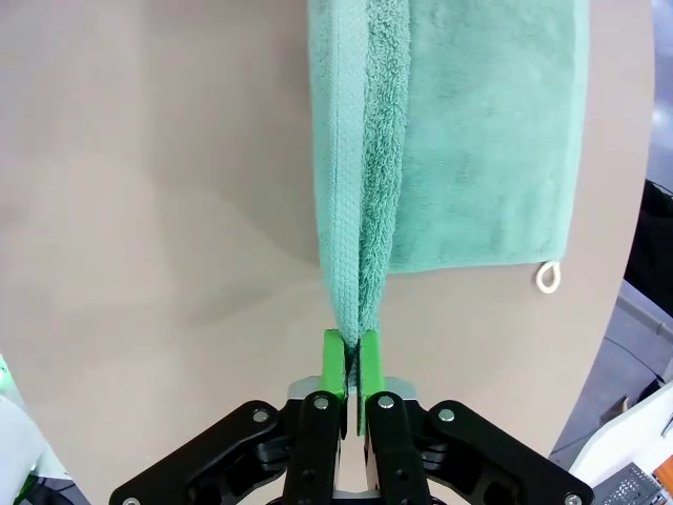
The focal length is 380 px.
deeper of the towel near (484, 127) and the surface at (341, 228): the towel near (484, 127)
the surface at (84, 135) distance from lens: 178 mm
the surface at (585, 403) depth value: 2064 mm
